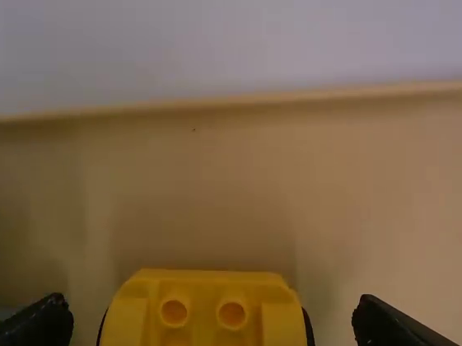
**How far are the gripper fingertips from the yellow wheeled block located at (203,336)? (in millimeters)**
7 millimetres.

